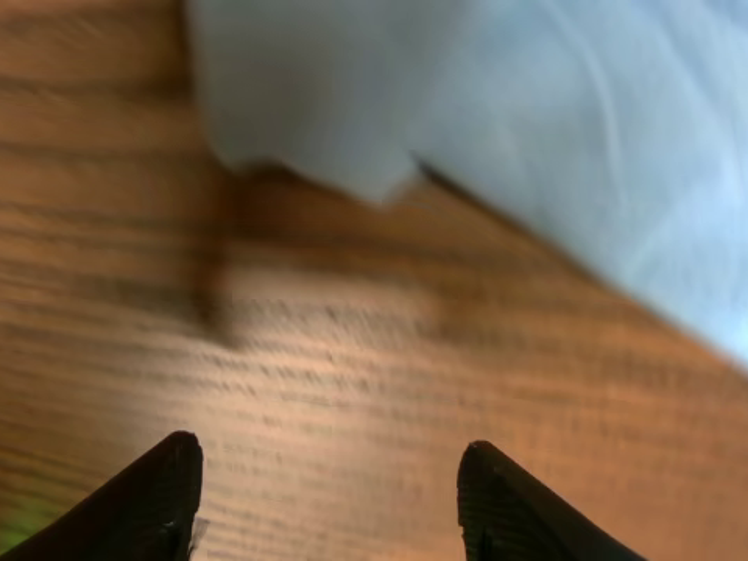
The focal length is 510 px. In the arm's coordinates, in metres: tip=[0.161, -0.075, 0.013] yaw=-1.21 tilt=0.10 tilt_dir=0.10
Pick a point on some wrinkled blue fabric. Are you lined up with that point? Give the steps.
Wrinkled blue fabric: pixel (624, 117)
Spot straight below the gripper: (327, 390)
Gap right in the image ≈ 0.055 m
Gap up in the image ≈ 0.061 m
Image right, in the arm's axes = (cos(yaw), sin(yaw)) = (cos(-1.21), sin(-1.21)) = (0.353, -0.936)
Image up, in the arm's axes = (-sin(yaw), cos(yaw)) = (0.936, 0.353)
Move = gap right × image right + gap up × image up = 0.055 × (0.353, -0.936) + 0.061 × (0.936, 0.353) = (0.077, -0.030) m
Target = tip + move = (0.161, -0.075) + (0.077, -0.030) = (0.238, -0.105) m
Distance to move = √(0.077² + (-0.030)²) = 0.083 m
Lined up (within 0.02 m)? 0.083 ≥ 0.02, so no
